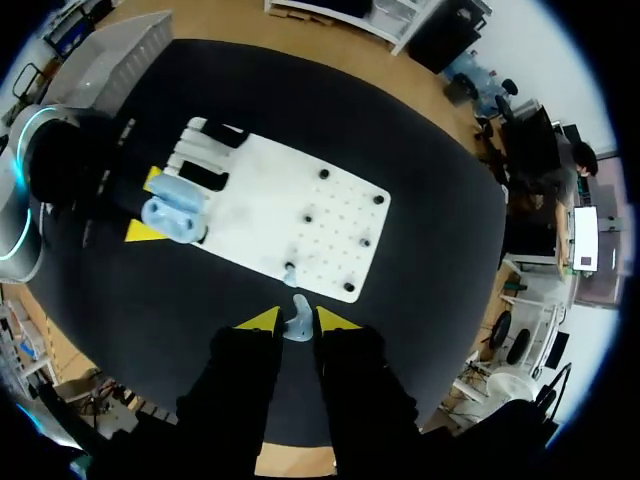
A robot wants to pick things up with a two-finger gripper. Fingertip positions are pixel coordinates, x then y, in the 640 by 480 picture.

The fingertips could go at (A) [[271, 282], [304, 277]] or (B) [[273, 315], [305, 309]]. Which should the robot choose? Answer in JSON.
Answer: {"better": "A", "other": "misses"}

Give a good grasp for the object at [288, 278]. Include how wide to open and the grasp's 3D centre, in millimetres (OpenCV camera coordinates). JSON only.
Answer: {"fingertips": [[273, 270], [303, 273]], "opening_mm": 36, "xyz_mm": [-21, 45, 244]}

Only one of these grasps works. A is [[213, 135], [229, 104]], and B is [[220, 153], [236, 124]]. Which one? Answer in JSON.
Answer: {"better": "B", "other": "finger_hits_object"}

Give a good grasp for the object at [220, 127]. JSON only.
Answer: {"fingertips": [[218, 151], [234, 124]]}

